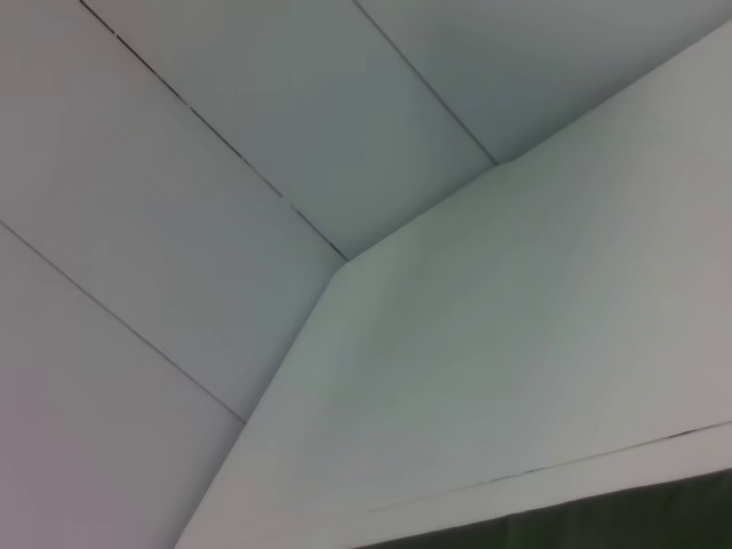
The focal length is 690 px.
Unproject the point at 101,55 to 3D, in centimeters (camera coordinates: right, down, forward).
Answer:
(-43.3, -35.5, 111.8)

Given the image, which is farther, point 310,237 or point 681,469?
point 310,237

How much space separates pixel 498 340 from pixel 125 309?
1.966 ft

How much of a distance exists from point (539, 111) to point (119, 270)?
0.640 meters

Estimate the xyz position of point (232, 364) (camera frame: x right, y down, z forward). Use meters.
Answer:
(-0.221, 0.138, 1.098)

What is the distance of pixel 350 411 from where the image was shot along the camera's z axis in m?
0.794

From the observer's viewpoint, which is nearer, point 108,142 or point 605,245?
point 605,245

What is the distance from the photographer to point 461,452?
565mm

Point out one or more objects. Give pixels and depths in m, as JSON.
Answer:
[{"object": "shirt", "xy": [596, 519], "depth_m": 0.411}]

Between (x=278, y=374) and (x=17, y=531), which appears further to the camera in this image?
(x=278, y=374)

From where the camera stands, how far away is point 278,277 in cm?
121.0

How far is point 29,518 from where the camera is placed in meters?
0.848

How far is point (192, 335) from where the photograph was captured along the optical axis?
106.9 cm

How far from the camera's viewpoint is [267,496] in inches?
31.57

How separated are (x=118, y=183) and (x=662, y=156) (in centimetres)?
77.8

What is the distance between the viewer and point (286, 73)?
3.506ft

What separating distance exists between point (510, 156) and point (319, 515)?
22.81 inches

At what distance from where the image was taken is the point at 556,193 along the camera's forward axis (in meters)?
0.797
